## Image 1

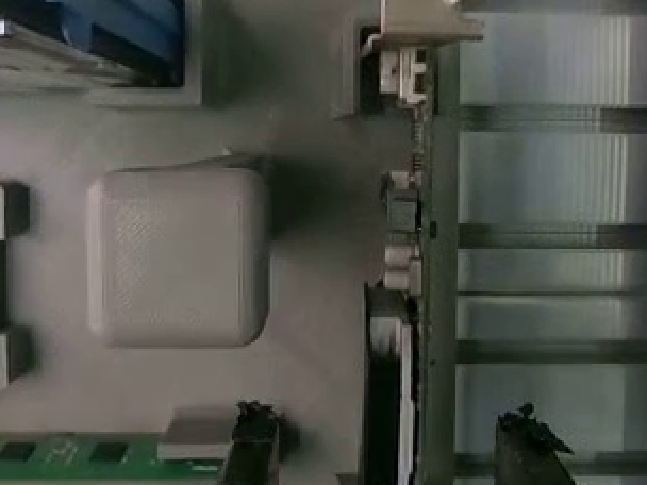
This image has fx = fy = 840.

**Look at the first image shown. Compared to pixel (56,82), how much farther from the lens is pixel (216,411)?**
Approx. 6 centimeters.

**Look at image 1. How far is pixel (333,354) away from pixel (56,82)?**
Approx. 12 centimeters.

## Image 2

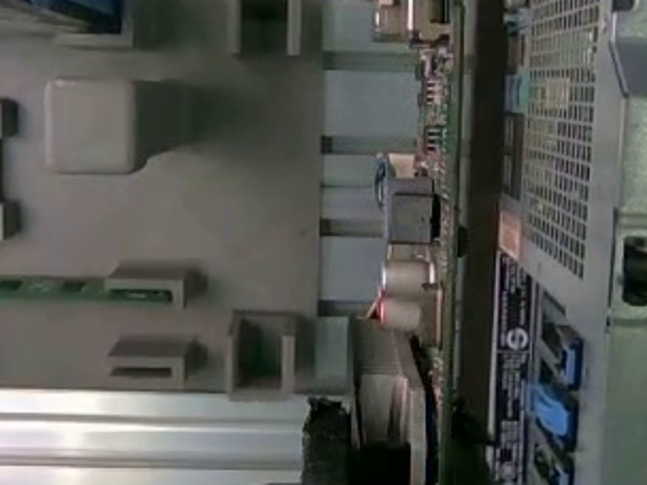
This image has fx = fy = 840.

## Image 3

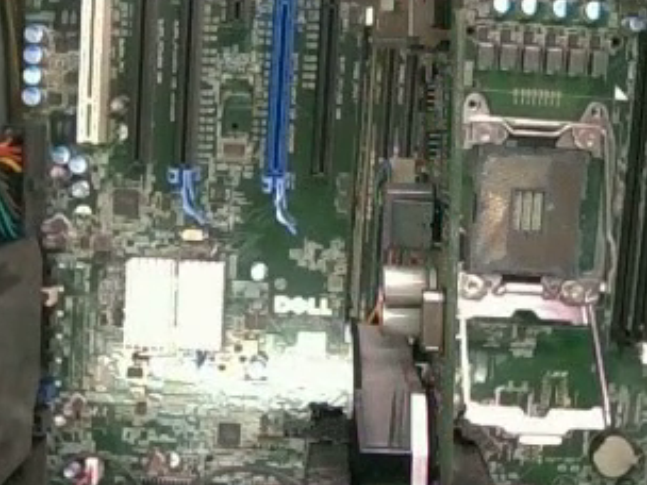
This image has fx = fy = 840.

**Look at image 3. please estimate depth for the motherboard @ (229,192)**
Approx. 38 centimeters.

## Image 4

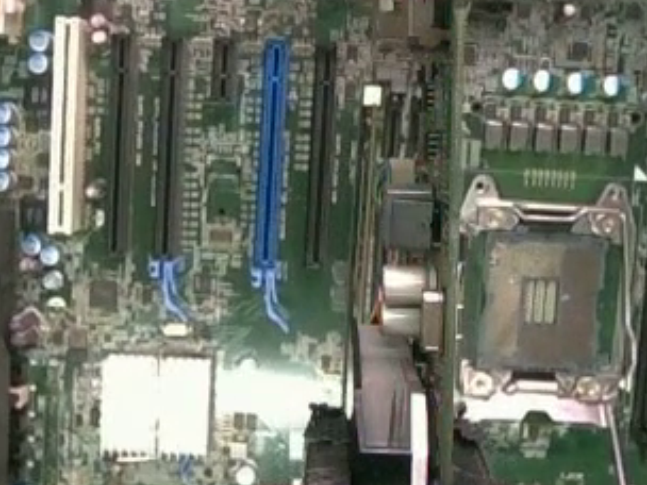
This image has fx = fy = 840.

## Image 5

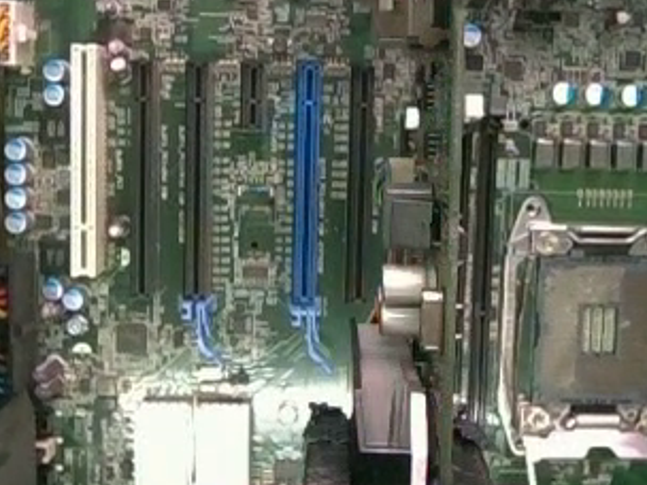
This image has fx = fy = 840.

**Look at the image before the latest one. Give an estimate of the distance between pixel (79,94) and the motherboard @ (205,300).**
Approx. 10 centimeters.

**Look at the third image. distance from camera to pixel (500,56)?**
Approx. 37 centimeters.

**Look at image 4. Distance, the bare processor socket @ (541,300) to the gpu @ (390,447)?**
Approx. 23 centimeters.

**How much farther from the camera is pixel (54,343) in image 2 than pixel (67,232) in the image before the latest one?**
7 centimeters.

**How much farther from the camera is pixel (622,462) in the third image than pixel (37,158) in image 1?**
12 centimeters.

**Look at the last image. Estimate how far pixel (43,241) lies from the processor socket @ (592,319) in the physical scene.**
Approx. 21 centimeters.

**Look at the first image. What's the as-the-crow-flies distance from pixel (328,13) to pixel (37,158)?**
Approx. 11 centimeters.

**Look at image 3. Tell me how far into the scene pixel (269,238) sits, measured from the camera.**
Approx. 38 centimeters.

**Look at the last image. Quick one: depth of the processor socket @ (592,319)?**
Approx. 33 centimeters.

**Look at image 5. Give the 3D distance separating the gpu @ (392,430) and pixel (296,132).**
Approx. 19 centimeters.

